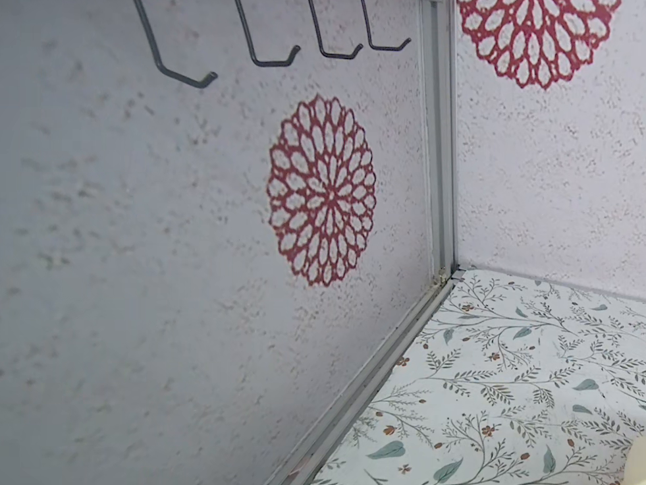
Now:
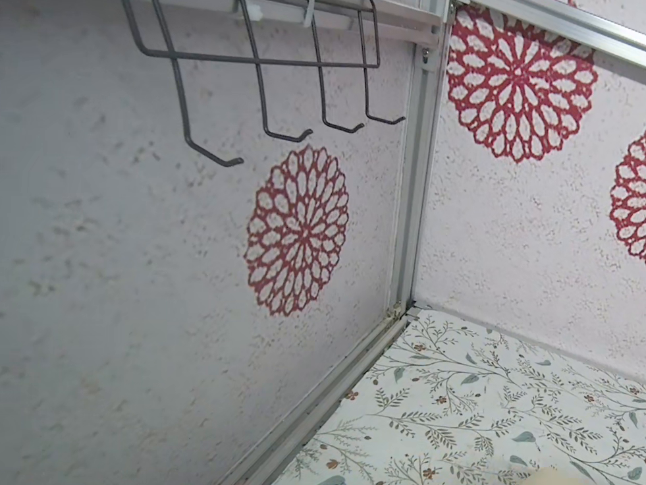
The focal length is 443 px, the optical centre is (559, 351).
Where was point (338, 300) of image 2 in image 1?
[379, 268]
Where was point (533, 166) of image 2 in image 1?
[562, 89]
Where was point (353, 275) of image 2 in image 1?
[391, 241]
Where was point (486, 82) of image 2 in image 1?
[501, 2]
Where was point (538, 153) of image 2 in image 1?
[567, 73]
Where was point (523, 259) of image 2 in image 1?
[565, 199]
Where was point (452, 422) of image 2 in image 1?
[507, 377]
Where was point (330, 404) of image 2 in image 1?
[384, 374]
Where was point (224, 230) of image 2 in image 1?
[242, 194]
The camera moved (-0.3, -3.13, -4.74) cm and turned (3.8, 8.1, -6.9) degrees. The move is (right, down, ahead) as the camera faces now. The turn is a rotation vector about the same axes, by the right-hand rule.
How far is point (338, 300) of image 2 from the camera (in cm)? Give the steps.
Match in image 1: (379, 268)
Lens distortion: small
Corrected for the turn = (379, 268) rotated by (-3.8, -8.1, 6.9) degrees = (315, 267)
Parallax in y = 267 - 300 = -33 px
Pixels from centre = 267 - 351 = -84 px
Depth = (focal length * move down - pixels from centre * move ahead) / parallax = (443 * (-3.13) - (-84) * (-4.74)) / (-33) = (-1386.59 - 398.16) / (-33) = -1784.75 / (-33) = 54.1 cm
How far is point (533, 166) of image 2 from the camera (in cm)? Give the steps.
Match in image 1: (562, 89)
Lens distortion: small, but non-square pixels can throw off triangulation
Depth ~ 63.3 cm
